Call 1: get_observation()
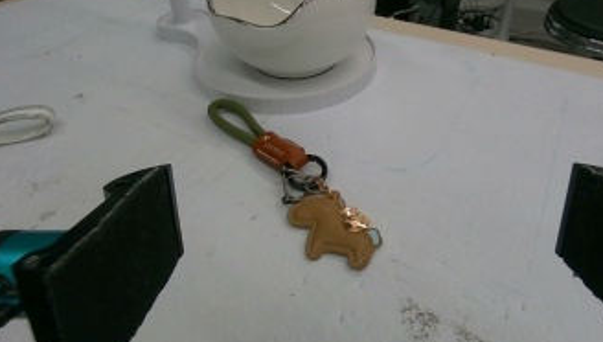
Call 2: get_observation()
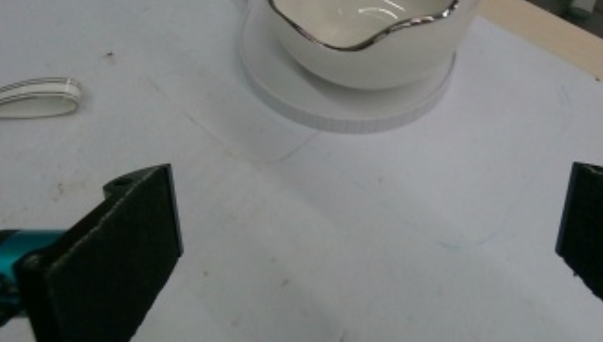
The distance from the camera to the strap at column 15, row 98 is 27 cm.
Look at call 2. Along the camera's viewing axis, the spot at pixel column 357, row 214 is 24 cm out.
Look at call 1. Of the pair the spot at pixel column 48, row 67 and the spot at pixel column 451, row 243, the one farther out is the spot at pixel column 48, row 67.
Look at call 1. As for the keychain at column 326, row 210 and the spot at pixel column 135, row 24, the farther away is the spot at pixel column 135, row 24.
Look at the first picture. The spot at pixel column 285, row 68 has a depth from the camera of 31 cm.
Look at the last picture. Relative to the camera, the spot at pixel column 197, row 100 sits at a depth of 29 cm.
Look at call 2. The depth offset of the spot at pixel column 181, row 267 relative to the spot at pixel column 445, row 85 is -6 cm.
